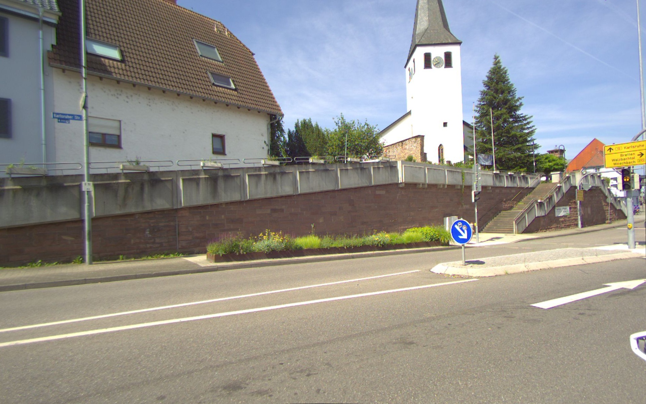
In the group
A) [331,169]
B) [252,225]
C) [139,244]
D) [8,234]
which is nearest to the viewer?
[8,234]

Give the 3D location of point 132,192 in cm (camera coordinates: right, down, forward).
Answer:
(-605, -35, 1039)

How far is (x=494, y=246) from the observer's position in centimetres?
1579

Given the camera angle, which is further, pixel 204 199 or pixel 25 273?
pixel 204 199

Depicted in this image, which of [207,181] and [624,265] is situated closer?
[624,265]

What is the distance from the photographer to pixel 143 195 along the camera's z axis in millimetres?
10590

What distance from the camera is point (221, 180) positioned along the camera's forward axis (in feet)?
40.6

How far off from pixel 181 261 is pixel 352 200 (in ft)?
31.5

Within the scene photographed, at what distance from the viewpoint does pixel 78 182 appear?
31.5 feet

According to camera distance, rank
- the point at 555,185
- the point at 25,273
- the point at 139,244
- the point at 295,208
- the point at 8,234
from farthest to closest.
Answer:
the point at 555,185 > the point at 295,208 > the point at 139,244 > the point at 8,234 > the point at 25,273

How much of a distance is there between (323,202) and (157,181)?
292 inches

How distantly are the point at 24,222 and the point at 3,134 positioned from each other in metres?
5.04

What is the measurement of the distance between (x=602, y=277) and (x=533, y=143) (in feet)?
116

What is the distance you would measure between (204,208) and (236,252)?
2.79 metres

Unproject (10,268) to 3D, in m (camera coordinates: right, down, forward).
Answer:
(-7.91, 1.54, 8.33)

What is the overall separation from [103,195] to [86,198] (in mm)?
412

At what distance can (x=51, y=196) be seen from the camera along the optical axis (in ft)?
29.8

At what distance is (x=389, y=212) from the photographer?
1930cm

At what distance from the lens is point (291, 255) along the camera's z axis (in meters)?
11.3

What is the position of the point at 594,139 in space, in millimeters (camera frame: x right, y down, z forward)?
(54962, -12643, 67650)

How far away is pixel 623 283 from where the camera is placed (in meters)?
6.76

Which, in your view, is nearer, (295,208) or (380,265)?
(380,265)

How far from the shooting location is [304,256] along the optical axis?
11.3m
